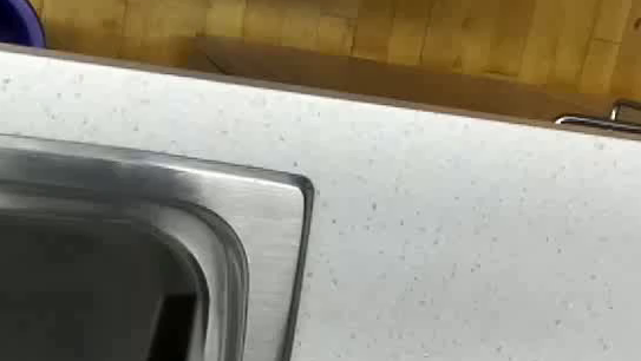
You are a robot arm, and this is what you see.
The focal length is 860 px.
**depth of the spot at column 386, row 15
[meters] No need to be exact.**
1.40 meters.

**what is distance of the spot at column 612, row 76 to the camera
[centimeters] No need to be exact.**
156 centimeters.

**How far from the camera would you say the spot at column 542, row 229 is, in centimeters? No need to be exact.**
52 centimeters.

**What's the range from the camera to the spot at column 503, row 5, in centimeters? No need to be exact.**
146 centimeters.

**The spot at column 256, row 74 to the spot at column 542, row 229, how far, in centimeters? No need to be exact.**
70 centimeters.

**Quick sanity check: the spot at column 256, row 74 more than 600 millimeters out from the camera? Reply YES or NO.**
YES.

